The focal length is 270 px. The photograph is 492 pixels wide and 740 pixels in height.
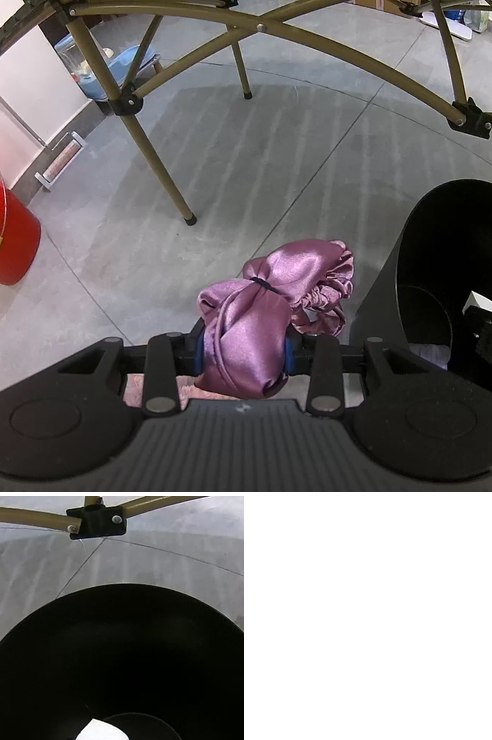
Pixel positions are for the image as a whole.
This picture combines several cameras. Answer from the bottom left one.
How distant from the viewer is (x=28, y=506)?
0.982 meters

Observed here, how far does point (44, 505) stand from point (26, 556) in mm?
357

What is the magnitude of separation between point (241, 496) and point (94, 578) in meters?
0.766

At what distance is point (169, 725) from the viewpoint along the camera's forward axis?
1.324 feet

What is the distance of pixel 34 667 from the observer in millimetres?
225

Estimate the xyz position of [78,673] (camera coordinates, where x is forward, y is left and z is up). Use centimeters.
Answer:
(28.1, 4.7, -5.9)

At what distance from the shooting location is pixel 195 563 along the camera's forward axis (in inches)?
26.03

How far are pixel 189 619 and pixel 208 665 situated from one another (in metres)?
0.048

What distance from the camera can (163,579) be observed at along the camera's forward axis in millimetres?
626

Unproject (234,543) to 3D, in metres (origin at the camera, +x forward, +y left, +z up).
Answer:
(0.724, -0.330, 0.238)

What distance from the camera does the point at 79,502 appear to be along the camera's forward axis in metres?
0.941

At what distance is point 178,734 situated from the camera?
0.390 m

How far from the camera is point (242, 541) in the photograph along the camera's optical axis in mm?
729

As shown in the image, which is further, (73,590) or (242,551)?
(242,551)

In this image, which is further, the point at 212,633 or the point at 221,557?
the point at 221,557

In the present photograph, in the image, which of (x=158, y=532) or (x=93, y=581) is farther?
(x=158, y=532)

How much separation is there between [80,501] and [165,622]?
2.838 ft
